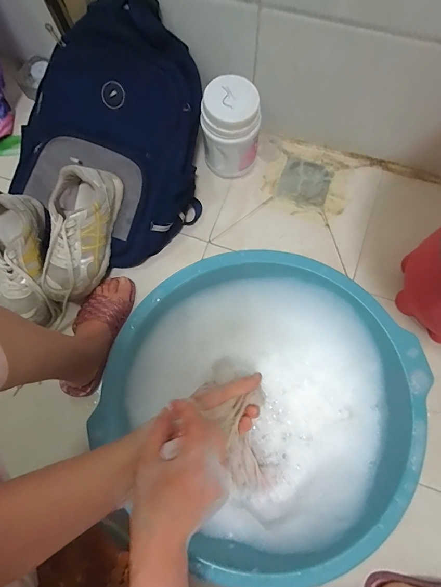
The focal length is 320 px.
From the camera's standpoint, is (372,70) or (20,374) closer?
(20,374)

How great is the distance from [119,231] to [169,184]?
13.2cm

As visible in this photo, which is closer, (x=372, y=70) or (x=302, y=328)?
(x=302, y=328)

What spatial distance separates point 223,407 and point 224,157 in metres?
0.49

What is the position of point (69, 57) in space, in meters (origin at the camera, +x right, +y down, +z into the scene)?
(-0.282, -0.440, 0.598)

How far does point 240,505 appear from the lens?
0.44m

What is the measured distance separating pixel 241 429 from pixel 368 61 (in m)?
0.61

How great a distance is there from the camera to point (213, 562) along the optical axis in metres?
0.36

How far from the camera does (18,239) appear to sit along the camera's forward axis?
1.812ft

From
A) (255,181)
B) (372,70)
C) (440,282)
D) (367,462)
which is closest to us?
(367,462)

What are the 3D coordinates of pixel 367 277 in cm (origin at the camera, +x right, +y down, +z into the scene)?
(29.2, -3.3, 63.8)

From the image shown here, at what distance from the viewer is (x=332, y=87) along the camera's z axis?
59.9cm

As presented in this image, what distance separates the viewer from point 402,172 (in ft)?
2.22

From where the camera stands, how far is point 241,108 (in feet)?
1.83

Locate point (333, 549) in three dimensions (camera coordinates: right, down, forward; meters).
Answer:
(0.130, 0.294, 0.369)

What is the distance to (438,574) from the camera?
0.52m

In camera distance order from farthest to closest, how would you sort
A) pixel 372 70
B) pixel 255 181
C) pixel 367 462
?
pixel 255 181, pixel 372 70, pixel 367 462

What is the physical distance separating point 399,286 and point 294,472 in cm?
40.1

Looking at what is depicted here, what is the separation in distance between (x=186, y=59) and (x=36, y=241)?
16.68 inches

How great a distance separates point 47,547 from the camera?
0.27 meters

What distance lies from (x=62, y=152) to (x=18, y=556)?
25.18 inches

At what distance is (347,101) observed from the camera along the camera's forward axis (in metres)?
0.61

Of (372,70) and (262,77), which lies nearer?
(372,70)
